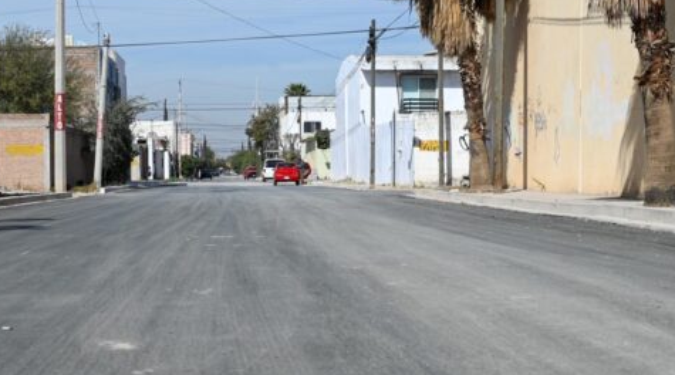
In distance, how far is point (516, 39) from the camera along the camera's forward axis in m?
33.8

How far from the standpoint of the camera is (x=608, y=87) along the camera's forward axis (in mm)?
25669

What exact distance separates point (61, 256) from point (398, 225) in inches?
290

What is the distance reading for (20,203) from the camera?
96.0ft

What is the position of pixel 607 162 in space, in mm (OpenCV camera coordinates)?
(6752, -609, 26054)

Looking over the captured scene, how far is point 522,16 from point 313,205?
1138 centimetres

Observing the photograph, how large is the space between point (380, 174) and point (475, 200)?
30004mm

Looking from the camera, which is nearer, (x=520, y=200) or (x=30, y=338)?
(x=30, y=338)

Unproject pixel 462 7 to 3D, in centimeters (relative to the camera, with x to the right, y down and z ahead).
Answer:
(377, -545, 3136)

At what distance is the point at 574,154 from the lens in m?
28.5

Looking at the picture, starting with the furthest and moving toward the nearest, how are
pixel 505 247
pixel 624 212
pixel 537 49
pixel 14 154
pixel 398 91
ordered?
1. pixel 398 91
2. pixel 14 154
3. pixel 537 49
4. pixel 624 212
5. pixel 505 247

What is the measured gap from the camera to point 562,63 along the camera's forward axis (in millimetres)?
29388

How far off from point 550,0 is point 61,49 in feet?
59.7

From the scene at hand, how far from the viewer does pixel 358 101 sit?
219ft

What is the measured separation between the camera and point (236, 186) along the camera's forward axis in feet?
180

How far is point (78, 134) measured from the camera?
51590 millimetres

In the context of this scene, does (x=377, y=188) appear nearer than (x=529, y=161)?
No

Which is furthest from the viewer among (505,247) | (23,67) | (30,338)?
(23,67)

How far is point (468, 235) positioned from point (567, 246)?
7.15ft

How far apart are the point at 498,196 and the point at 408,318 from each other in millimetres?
21460

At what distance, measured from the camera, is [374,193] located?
1540 inches

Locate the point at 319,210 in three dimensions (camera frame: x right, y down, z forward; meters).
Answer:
(-0.42, 0.52, 22.44)

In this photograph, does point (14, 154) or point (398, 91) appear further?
point (398, 91)
